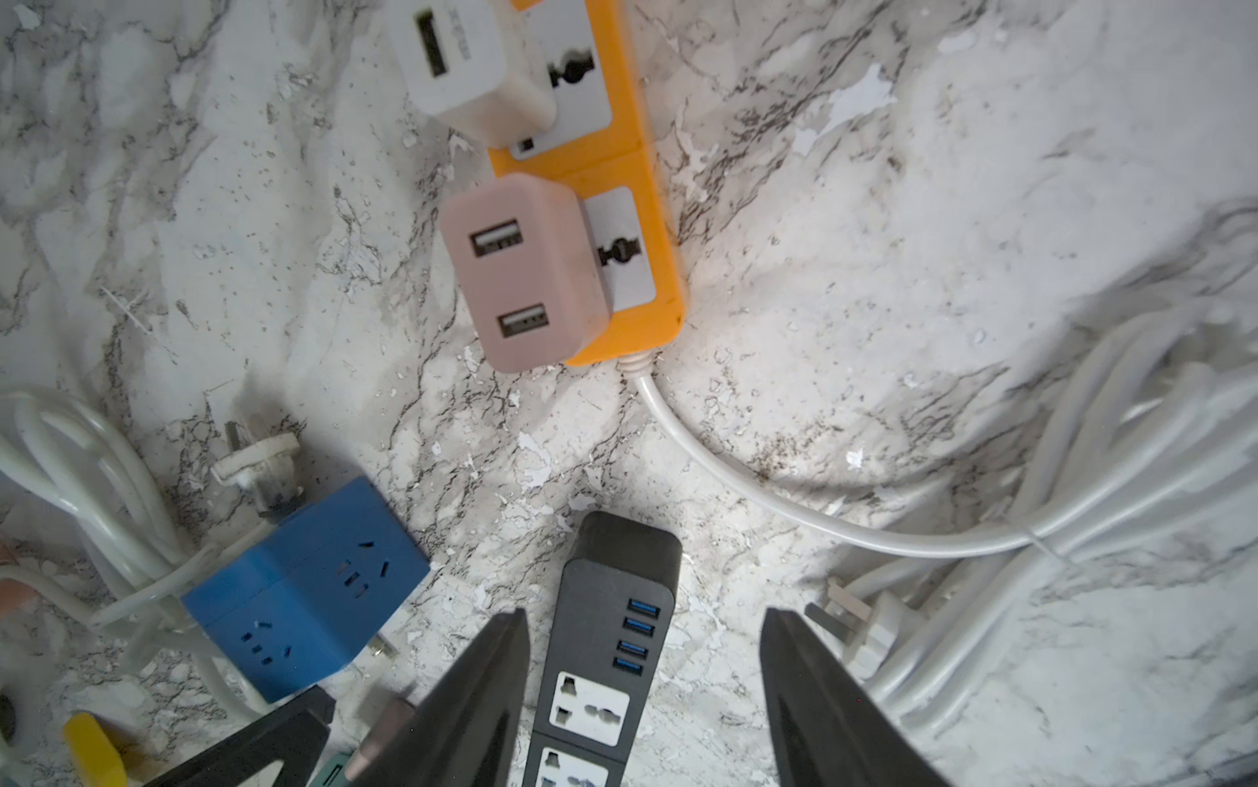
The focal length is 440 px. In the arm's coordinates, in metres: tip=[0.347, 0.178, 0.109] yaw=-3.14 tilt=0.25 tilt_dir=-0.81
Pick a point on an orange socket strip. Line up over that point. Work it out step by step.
Orange socket strip: pixel (631, 176)
Spot straight below the gripper: (675, 446)
Gap right in the image ≈ -0.013 m
Gap up in the image ≈ 0.095 m
Image right, in the arm's axes = (cos(yaw), sin(yaw)) = (cos(-3.14), sin(-3.14)) = (-1.000, -0.002)
Image up, in the arm's axes = (-sin(yaw), cos(yaw)) = (0.002, -1.000)
Move = gap right × image right + gap up × image up = -0.013 × (-1.000, -0.002) + 0.095 × (0.002, -1.000) = (0.013, -0.095) m
New position = tip + move = (0.347, 0.178) + (0.013, -0.095) = (0.360, 0.083) m
Length of the move = √(0.013² + (-0.095)²) = 0.096 m
Already lined up (within 0.02 m)? 0.096 ≥ 0.02, so no
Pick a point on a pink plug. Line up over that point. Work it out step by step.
Pink plug: pixel (527, 272)
Spot straight below the gripper: (675, 446)
Gap right in the image ≈ -0.030 m
Gap up in the image ≈ 0.071 m
Image right, in the arm's axes = (cos(yaw), sin(yaw)) = (cos(-3.14), sin(-3.14)) = (-1.000, -0.002)
Image up, in the arm's axes = (-sin(yaw), cos(yaw)) = (0.002, -1.000)
Move = gap right × image right + gap up × image up = -0.030 × (-1.000, -0.002) + 0.071 × (0.002, -1.000) = (0.030, -0.071) m
New position = tip + move = (0.347, 0.178) + (0.030, -0.071) = (0.377, 0.107) m
Length of the move = √(0.030² + (-0.071)²) = 0.077 m
Already lined up (within 0.02 m)? 0.077 ≥ 0.02, so no
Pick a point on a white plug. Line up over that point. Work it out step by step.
White plug: pixel (469, 61)
Spot straight below the gripper: (675, 446)
Gap right in the image ≈ -0.045 m
Gap up in the image ≈ 0.113 m
Image right, in the arm's axes = (cos(yaw), sin(yaw)) = (cos(-3.14), sin(-3.14)) = (-1.000, -0.002)
Image up, in the arm's axes = (-sin(yaw), cos(yaw)) = (0.002, -1.000)
Move = gap right × image right + gap up × image up = -0.045 × (-1.000, -0.002) + 0.113 × (0.002, -1.000) = (0.045, -0.113) m
New position = tip + move = (0.347, 0.178) + (0.045, -0.113) = (0.392, 0.065) m
Length of the move = √(0.045² + (-0.113)²) = 0.122 m
Already lined up (within 0.02 m)? 0.122 ≥ 0.02, so no
